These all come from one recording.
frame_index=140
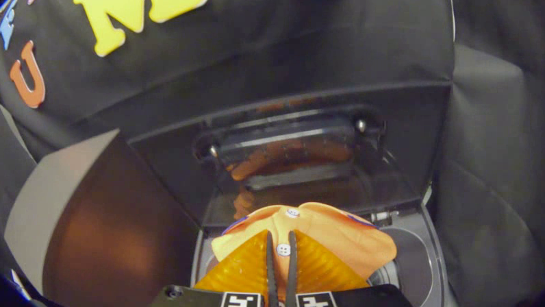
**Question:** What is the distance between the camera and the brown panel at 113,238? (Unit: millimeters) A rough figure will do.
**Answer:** 253 millimetres

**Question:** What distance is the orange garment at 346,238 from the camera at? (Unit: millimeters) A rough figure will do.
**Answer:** 140 millimetres

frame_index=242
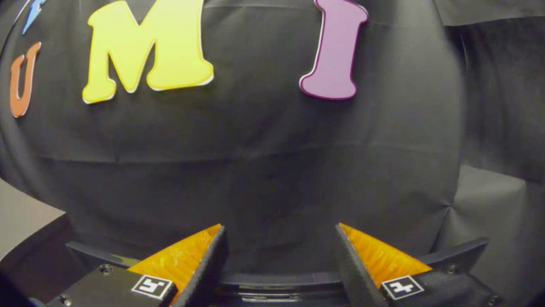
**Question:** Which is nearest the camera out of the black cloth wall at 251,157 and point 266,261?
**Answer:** the black cloth wall at 251,157

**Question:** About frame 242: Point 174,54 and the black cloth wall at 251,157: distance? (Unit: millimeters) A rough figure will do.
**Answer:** 261 millimetres

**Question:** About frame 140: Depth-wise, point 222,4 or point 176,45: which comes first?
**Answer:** point 222,4

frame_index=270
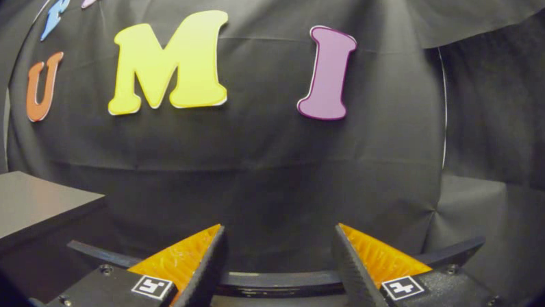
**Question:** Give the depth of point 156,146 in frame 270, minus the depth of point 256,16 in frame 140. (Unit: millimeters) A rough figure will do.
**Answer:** 102 millimetres

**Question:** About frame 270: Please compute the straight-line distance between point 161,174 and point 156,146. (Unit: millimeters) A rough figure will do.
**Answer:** 81 millimetres

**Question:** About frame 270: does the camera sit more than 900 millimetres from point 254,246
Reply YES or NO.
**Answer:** NO

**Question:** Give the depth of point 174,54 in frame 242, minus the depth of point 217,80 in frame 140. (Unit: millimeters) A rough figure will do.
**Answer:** -166 millimetres

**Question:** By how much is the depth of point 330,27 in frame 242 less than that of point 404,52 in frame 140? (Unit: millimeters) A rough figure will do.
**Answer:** 86 millimetres

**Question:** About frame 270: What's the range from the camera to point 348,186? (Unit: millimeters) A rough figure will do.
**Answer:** 493 millimetres

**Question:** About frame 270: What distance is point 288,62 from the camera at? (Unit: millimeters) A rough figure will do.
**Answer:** 442 millimetres

